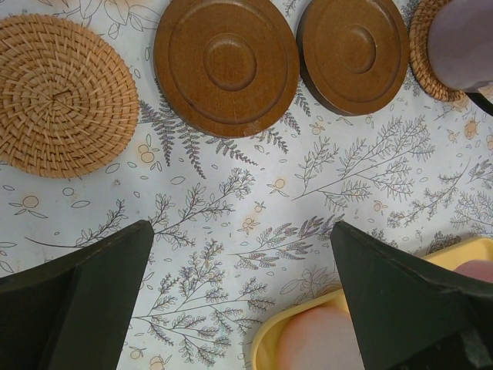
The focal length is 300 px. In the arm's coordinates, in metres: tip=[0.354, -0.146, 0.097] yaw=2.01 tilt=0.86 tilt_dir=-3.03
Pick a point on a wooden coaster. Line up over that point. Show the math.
Wooden coaster: at (226, 61)
Spot straight below the gripper: (202, 205)
Offset right in the picture ≈ 0.016 m
Offset up in the picture ≈ 0.106 m
Picture right, in the arm's axes = (cos(yaw), sin(yaw)) = (cos(2.01), sin(2.01)) = (-0.425, 0.905)
Picture up, in the arm's axes = (-sin(yaw), cos(yaw)) = (-0.905, -0.425)
Move = offset right · picture right + offset up · picture up = 0.016 · (-0.425, 0.905) + 0.106 · (-0.905, -0.425) = (-0.103, -0.031) m
Target = tip + move = (0.354, -0.146) + (-0.103, -0.031) = (0.251, -0.177) m
Length of the move = √((-0.103)² + (-0.031)²) = 0.108 m
Lined up already (within 0.02 m)? 0.108 ≥ 0.02, so no
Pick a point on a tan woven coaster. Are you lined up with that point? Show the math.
Tan woven coaster: at (69, 108)
Spot straight below the gripper: (202, 205)
Offset right in the picture ≈ -0.087 m
Offset up in the picture ≈ 0.066 m
Picture right, in the arm's axes = (cos(yaw), sin(yaw)) = (cos(2.01), sin(2.01)) = (-0.425, 0.905)
Picture up, in the arm's axes = (-sin(yaw), cos(yaw)) = (-0.905, -0.425)
Move = offset right · picture right + offset up · picture up = -0.087 · (-0.425, 0.905) + 0.066 · (-0.905, -0.425) = (-0.023, -0.107) m
Target = tip + move = (0.354, -0.146) + (-0.023, -0.107) = (0.331, -0.253) m
Length of the move = √((-0.023)² + (-0.107)²) = 0.109 m
Lined up (within 0.02 m)? 0.109 ≥ 0.02, so no
